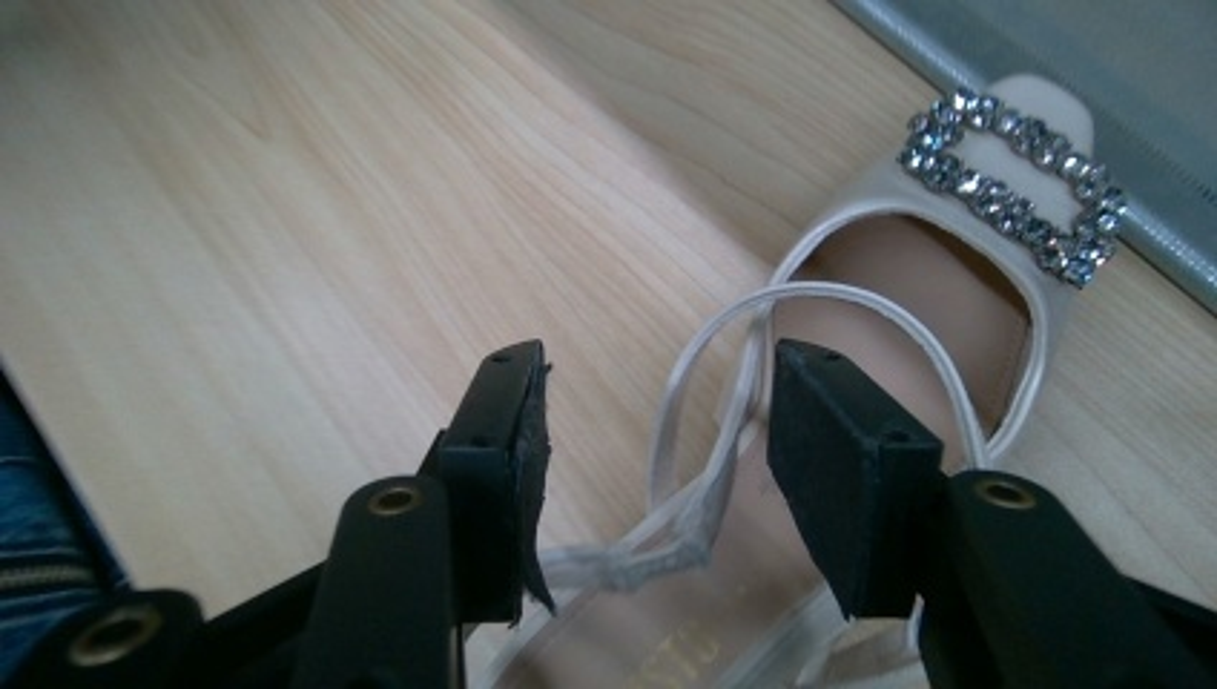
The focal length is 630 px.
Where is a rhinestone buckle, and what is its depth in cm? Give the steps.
Location: (1072, 251)
Edge pixels: (926, 113), (1114, 245)
Size in pixels = √((1114 − 926)² + (245 − 113)²) = 230 px
Physical size ≈ 6.7 cm
Distance = focal length × physical size / size in pixels = 630 × 6.7 / 230 = 18.4 cm
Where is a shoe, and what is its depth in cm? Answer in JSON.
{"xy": [928, 279], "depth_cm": 19.2}
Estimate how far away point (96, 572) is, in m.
0.203
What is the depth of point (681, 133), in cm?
21.3
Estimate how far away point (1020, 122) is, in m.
0.181
